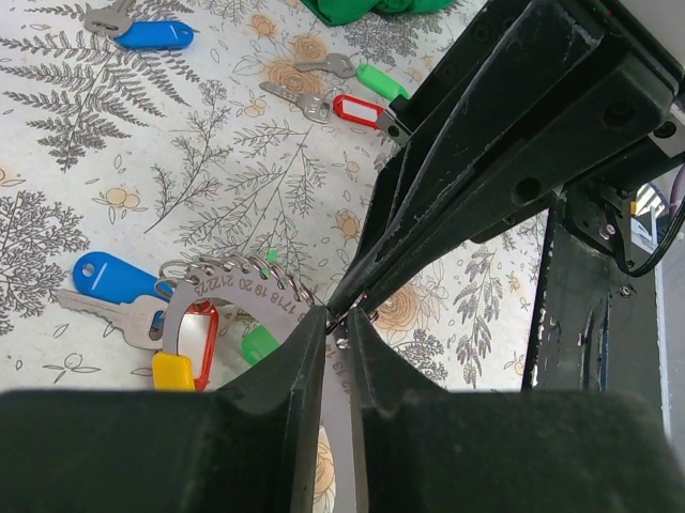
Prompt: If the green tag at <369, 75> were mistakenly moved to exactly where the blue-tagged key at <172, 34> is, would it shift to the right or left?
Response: Left.

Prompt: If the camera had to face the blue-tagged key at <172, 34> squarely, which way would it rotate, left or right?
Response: Left.

